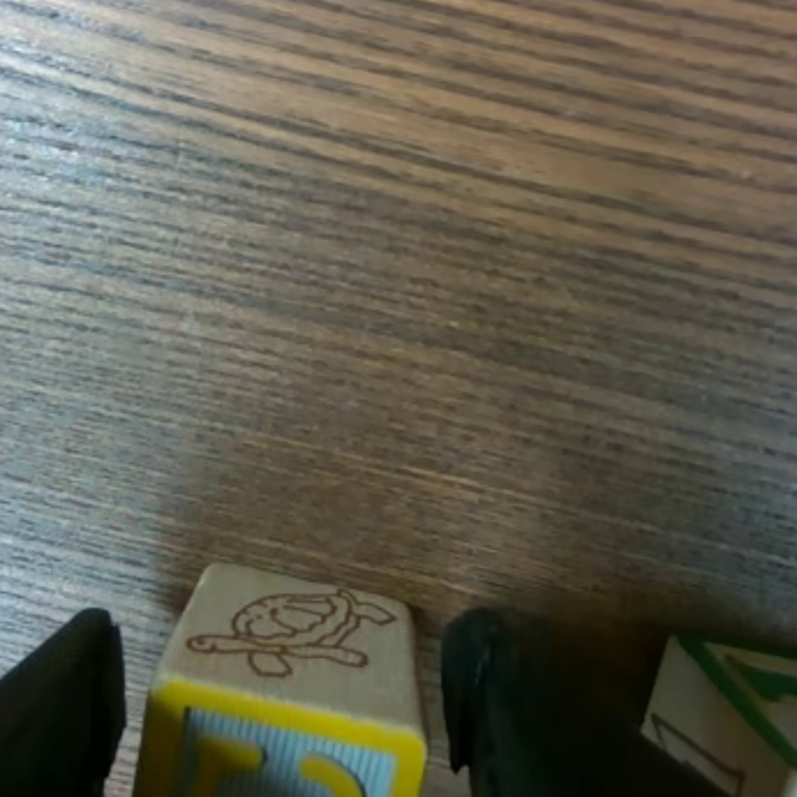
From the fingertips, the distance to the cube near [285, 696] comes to 1.6 cm.
